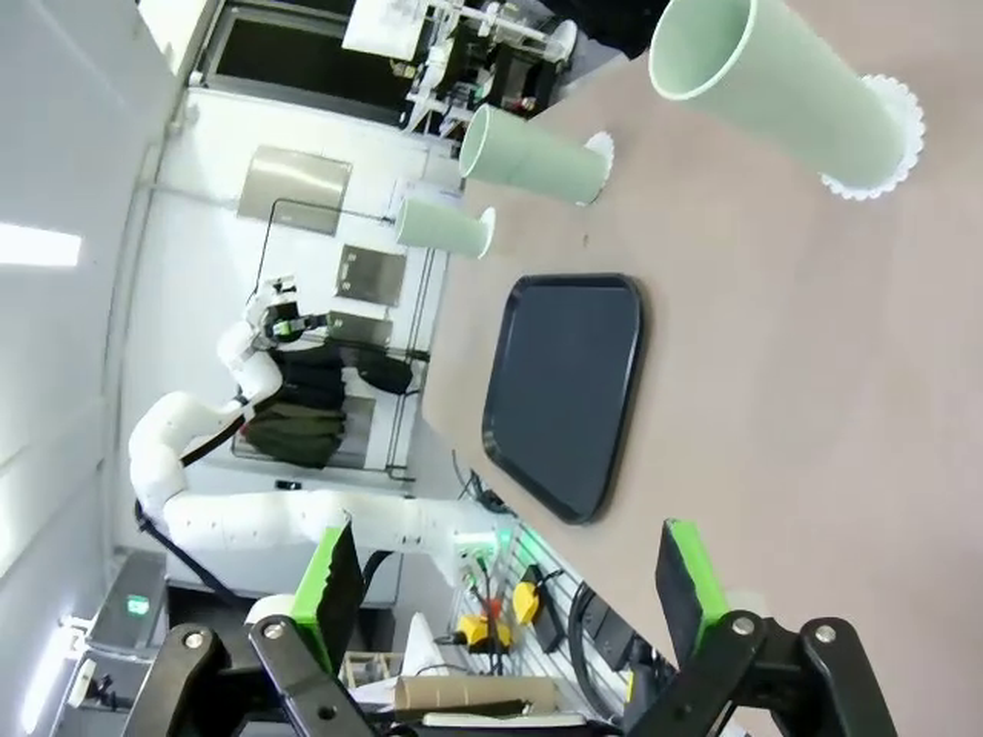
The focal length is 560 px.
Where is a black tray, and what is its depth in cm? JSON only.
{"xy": [561, 387], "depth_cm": 64.7}
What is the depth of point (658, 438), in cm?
47.3
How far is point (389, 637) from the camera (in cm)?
453.3
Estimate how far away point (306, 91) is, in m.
4.006
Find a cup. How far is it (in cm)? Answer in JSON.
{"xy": [745, 62], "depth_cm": 20.8}
